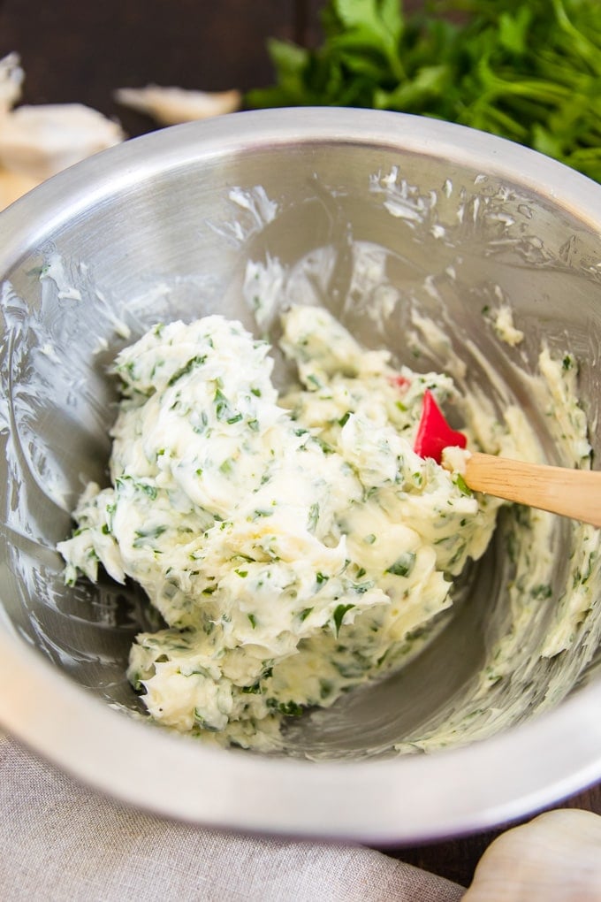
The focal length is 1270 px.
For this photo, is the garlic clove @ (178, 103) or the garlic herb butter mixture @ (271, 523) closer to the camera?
the garlic herb butter mixture

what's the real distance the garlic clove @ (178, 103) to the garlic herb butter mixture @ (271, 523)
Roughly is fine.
144 millimeters

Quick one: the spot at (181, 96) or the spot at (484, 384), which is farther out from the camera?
the spot at (181, 96)

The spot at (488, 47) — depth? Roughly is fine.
293 millimeters

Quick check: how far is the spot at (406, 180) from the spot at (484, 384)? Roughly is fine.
46 millimeters

